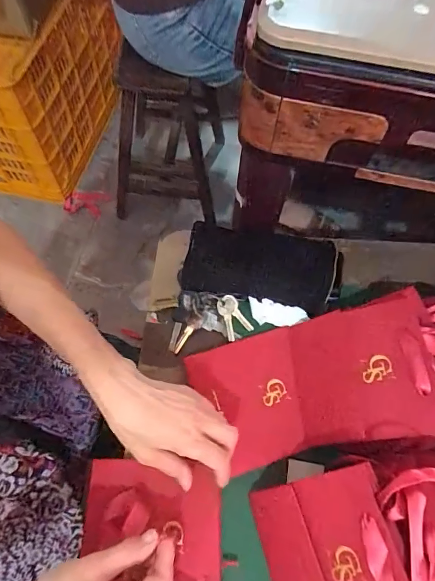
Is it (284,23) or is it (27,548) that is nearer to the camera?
(284,23)

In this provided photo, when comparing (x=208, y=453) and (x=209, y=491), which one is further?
(x=209, y=491)

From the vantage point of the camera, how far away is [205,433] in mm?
347

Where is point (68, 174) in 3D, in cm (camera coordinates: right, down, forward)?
(-45.5, -34.9, 116.3)

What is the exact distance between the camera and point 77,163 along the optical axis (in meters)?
1.226

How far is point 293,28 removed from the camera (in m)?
0.329

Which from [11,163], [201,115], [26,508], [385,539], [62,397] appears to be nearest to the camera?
[385,539]

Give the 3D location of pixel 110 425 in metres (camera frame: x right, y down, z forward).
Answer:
(-0.096, 0.122, 0.340)

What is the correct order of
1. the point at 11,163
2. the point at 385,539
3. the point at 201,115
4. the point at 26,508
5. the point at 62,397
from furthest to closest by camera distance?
the point at 201,115 > the point at 11,163 > the point at 62,397 > the point at 26,508 > the point at 385,539

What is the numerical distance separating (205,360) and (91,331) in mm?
146

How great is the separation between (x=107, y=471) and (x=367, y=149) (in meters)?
0.425

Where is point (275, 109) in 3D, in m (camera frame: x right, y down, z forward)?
(0.055, -0.173, 0.376)

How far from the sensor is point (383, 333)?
1.374 feet

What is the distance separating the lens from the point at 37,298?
36.5cm

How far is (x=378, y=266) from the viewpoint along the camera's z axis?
0.566 metres

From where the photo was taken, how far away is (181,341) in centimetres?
48.0

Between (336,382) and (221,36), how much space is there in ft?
2.093

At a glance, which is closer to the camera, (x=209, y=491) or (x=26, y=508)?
(x=209, y=491)

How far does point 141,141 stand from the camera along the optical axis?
1.289 metres

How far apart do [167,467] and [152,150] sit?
1154 millimetres

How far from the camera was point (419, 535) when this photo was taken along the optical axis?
30.1 centimetres

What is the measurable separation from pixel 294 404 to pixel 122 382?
0.199 m

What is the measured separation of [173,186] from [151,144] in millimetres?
323
